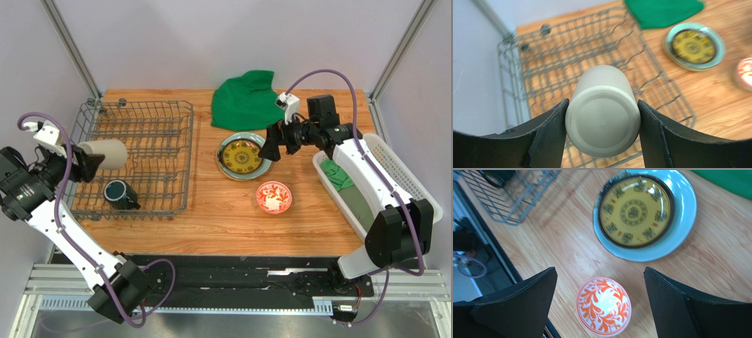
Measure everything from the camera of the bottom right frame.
How big is the sideways gap from the hand to the small yellow-and-dark plate at pixel (x=635, y=210), and which way? In millimetres, please. Just the number. Positive means right.
72
Approach-axis distance from fingertips to the pale green plate at pixel (x=682, y=222), please. In millimetres, please. Just the number.
133
Depth estimate for the small yellow-and-dark plate at pixel (x=635, y=210), please. In millimetres, please. Just the number.
309
Looking down the gripper's axis, how far ahead of the tips is the red-and-white bowl at pixel (x=603, y=306)? In millimetres, please. Just the number.
41
